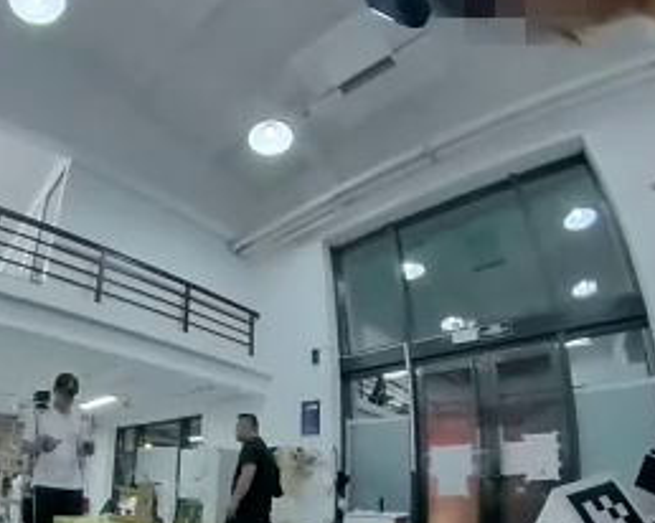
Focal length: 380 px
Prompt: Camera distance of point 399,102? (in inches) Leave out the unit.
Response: 199.7

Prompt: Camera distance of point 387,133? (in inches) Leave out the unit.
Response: 211.4

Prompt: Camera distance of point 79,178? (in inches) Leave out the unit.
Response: 166.5

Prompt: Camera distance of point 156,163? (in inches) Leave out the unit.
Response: 199.1

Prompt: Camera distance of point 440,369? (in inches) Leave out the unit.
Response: 177.2

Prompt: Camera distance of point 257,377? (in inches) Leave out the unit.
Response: 199.6

